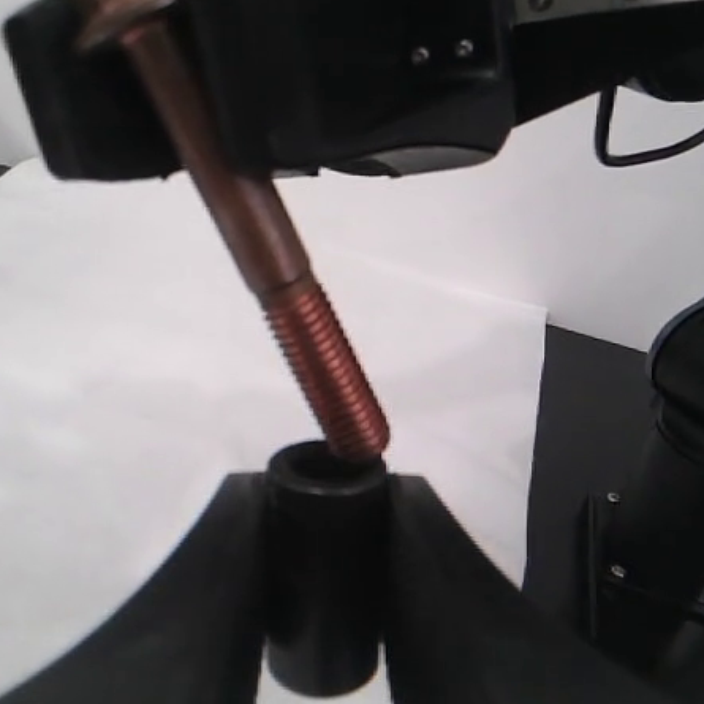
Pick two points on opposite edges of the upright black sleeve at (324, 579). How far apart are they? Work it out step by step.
Actual span ≈ 3.5 cm
Opposite edges: (322, 697), (328, 447)
Span in the image = √((328 − 322)² + (697 − 447)²) = 250 px
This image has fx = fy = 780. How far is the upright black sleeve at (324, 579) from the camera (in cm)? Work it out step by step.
Depth = focal length × actual span / span in the image = 780 × 3.5 / 250 = 10.9 cm
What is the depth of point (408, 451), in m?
0.53
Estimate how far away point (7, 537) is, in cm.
42.3
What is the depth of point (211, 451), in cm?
50.3
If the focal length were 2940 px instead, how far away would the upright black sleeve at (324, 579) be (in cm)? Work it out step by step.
Depth = focal length × actual span / span in the image = 2940 × 3.5 / 250 = 41.2 cm
